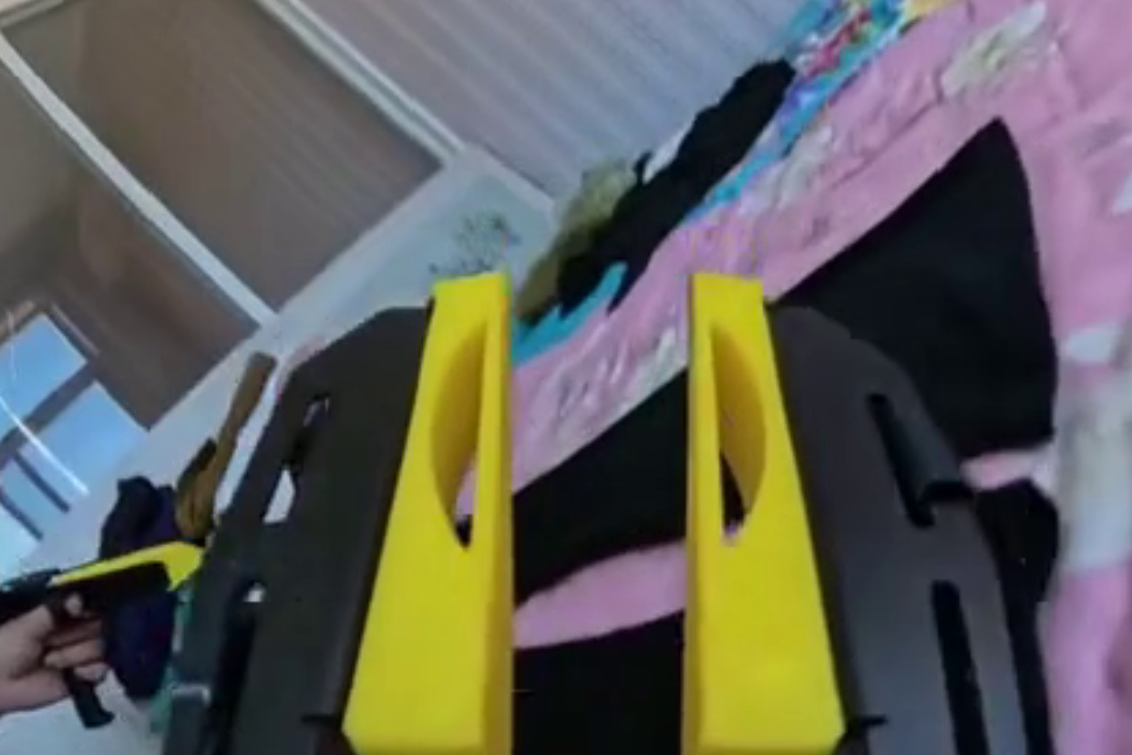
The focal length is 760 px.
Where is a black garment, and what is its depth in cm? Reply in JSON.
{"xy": [739, 118], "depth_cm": 107.8}
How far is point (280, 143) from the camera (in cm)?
205.4
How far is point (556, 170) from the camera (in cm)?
225.4
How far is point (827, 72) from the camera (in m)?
0.915
